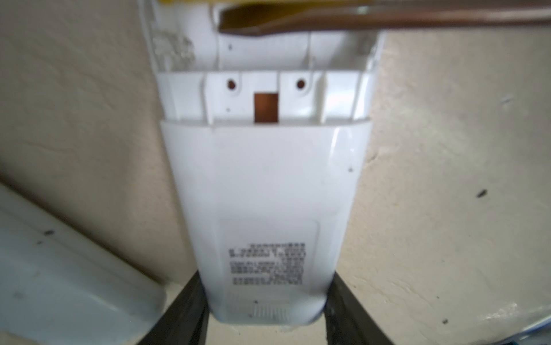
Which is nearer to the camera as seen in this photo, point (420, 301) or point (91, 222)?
point (91, 222)

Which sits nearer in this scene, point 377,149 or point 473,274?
point 377,149

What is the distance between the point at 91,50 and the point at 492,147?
130 millimetres

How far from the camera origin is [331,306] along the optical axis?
78 millimetres

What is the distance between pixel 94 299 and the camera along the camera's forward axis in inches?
2.78

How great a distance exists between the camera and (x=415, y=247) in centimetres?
9.4

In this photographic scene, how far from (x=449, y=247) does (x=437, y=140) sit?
0.203 feet

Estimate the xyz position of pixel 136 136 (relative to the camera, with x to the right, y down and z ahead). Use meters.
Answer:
(-0.040, -0.009, 0.060)

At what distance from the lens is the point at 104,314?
0.247 feet

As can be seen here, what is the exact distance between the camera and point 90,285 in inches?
2.72

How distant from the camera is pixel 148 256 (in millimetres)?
87

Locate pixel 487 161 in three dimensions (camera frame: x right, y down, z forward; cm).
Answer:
(8.3, -0.2, 7.2)

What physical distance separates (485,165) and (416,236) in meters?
0.037

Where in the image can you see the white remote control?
[265, 194]

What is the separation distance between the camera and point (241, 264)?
6.5 centimetres

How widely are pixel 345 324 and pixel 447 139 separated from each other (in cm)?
6.9

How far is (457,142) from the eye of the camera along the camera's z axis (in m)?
0.067

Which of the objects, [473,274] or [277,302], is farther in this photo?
[473,274]
